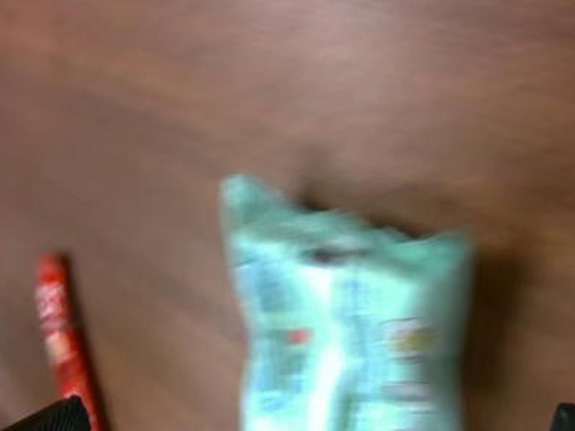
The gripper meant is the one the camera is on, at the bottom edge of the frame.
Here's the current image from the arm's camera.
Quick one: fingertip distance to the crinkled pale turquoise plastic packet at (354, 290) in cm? ~4.1 cm
